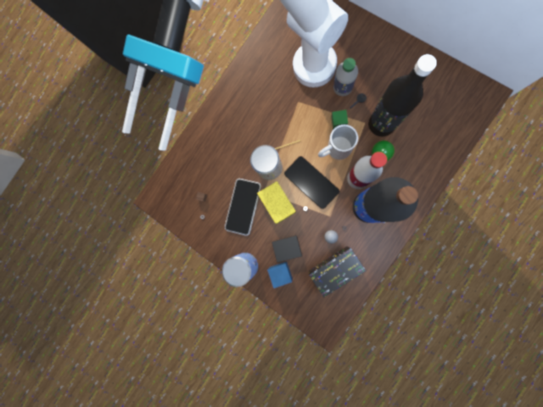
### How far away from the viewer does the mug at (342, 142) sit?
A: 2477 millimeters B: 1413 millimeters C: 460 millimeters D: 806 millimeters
D: 806 millimeters

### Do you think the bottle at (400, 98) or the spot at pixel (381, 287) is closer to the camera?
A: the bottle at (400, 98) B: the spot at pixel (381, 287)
A: the bottle at (400, 98)

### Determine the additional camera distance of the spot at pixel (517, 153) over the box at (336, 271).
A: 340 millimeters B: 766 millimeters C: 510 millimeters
B: 766 millimeters

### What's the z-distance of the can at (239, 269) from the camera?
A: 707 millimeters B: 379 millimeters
A: 707 millimeters

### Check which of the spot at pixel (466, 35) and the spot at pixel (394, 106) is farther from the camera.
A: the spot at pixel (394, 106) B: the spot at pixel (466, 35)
B: the spot at pixel (466, 35)

